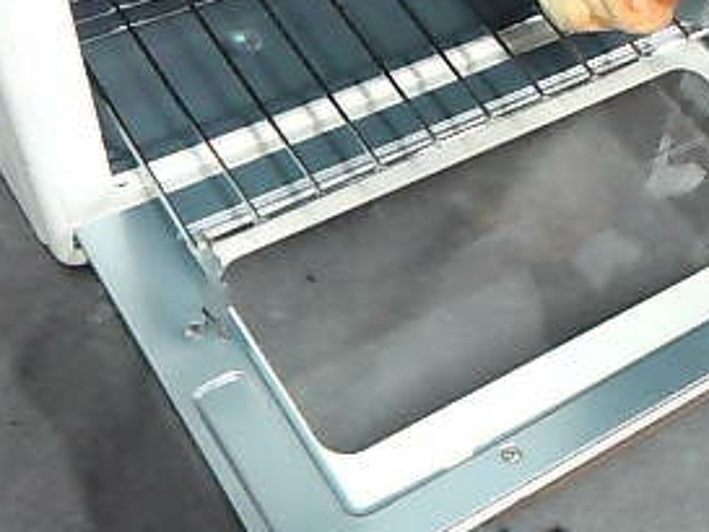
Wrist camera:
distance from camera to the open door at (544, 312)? 46.0 centimetres.
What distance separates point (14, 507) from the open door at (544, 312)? I'd say 20.1 centimetres.
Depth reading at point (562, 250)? Around 47.7 centimetres.
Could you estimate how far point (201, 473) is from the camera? It's roughly 42.3 centimetres from the lens.
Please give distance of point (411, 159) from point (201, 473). About 14.0 centimetres, straight-line.
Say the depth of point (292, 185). That's 44.9 centimetres.
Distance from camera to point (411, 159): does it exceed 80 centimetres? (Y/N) N
